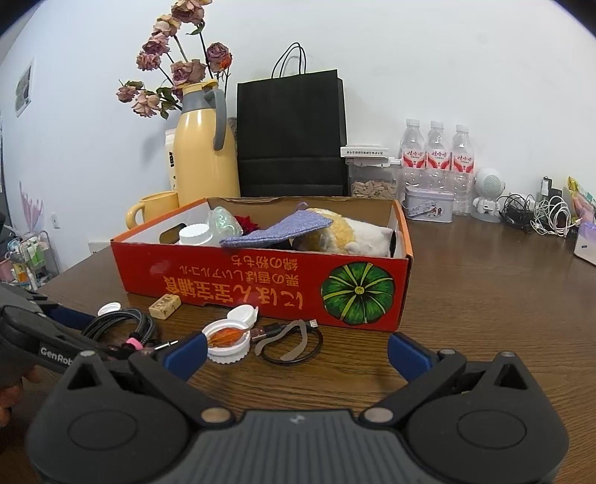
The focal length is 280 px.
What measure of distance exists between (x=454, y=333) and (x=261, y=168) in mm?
555

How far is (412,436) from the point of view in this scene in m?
0.046

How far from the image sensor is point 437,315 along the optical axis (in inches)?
9.63

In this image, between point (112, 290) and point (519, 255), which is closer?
point (112, 290)

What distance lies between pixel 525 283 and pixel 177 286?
1.434ft

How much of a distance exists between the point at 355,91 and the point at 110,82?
3.116 ft

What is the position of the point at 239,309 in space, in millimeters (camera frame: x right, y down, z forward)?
(-54, 38, 248)

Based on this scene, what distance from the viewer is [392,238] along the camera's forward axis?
324 millimetres

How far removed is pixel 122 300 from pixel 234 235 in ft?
0.578

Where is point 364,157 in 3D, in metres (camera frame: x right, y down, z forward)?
(0.131, -0.222, 0.510)

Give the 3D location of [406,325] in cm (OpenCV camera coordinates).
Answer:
(9.9, 5.2, 23.5)

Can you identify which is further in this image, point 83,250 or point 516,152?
point 83,250

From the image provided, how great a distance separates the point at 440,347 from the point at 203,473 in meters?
0.217

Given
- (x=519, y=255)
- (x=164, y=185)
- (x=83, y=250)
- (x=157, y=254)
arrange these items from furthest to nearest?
(x=83, y=250) → (x=164, y=185) → (x=519, y=255) → (x=157, y=254)

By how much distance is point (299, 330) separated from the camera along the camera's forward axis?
23.7cm

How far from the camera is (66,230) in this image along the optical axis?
3.745ft

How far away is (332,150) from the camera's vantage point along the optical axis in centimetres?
55.9

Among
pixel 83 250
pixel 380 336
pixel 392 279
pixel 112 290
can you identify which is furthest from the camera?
pixel 83 250

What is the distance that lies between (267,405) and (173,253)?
0.556ft

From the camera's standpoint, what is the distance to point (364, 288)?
21.4cm

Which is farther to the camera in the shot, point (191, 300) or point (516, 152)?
point (516, 152)

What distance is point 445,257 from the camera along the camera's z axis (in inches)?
14.54

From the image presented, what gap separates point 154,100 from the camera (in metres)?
0.512
